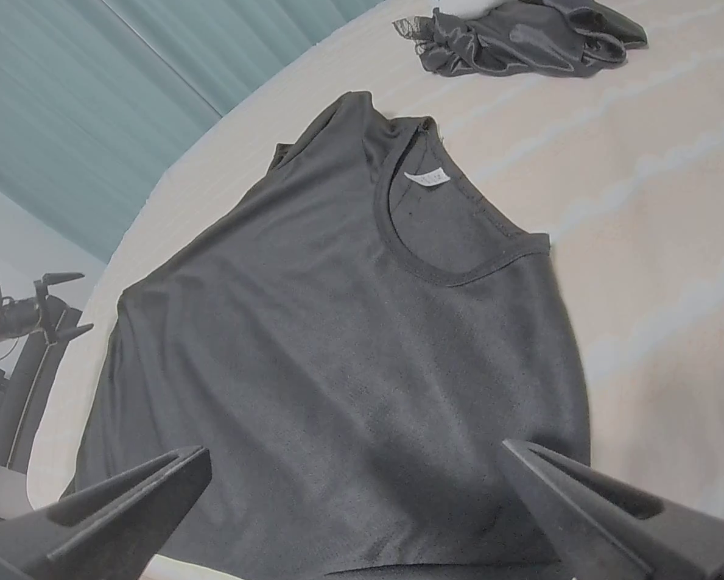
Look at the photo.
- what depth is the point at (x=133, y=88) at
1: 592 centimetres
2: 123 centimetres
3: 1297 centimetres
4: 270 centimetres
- 2
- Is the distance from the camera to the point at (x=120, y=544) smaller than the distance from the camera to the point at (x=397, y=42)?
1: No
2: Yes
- 2
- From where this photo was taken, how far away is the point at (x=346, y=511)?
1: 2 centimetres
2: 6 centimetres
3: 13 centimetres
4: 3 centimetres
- 3
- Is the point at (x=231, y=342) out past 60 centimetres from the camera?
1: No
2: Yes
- 1
